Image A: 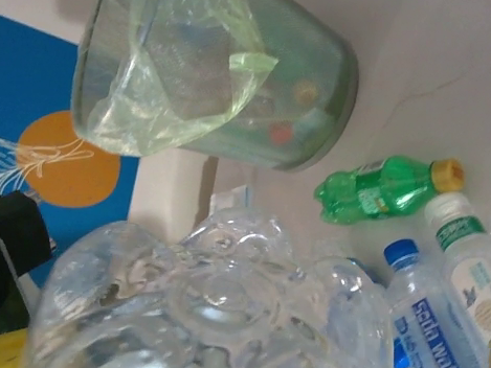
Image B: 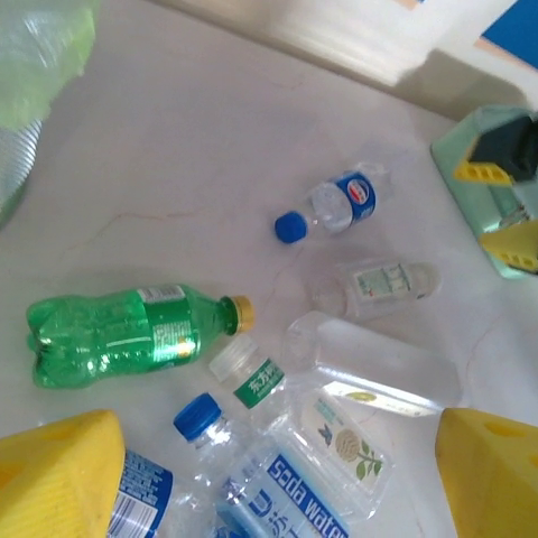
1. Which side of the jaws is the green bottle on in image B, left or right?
left
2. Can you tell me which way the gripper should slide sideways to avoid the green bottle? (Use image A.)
left
